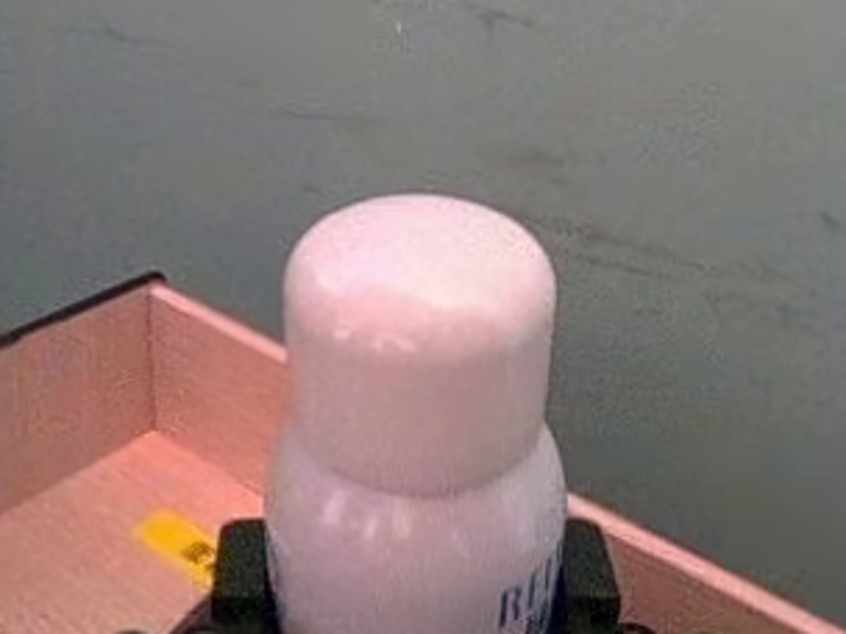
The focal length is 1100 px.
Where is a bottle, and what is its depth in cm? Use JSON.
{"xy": [413, 513], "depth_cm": 13.1}
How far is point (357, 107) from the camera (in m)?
0.37
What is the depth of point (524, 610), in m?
0.14
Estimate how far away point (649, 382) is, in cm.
33.5
